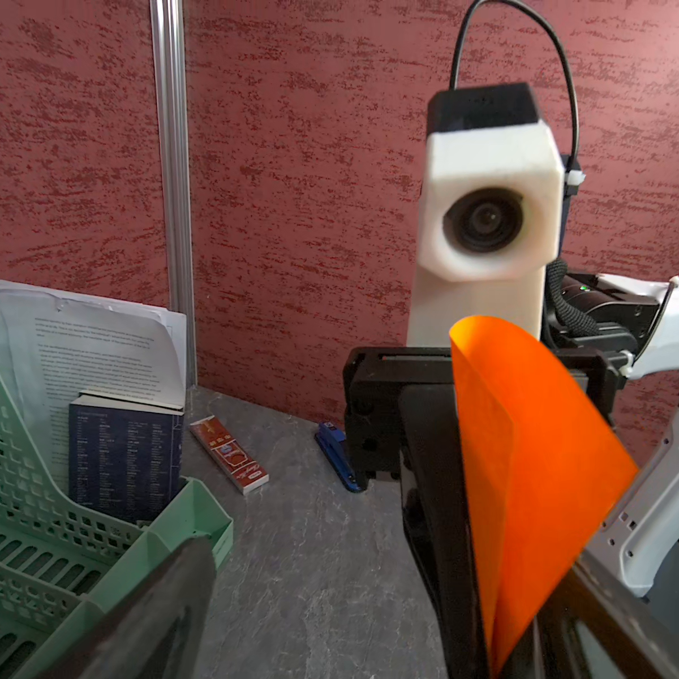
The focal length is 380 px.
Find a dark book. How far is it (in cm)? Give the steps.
Position in the image: (125, 434)
Opposite edges: (69, 455), (179, 463)
Size in pixels = sqrt((179 - 69)^2 + (463 - 455)^2) = 110 px
Physical size: about 13.2 cm
Distance from the camera = focal length * physical size / size in pixels = 380 * 13.2 / 110 = 45.6 cm
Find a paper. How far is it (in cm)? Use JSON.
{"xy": [80, 347], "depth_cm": 47.5}
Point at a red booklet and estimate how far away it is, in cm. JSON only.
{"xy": [235, 460], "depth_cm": 66.5}
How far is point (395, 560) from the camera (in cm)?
56.6
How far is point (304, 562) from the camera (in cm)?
54.1
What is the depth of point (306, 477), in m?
0.677
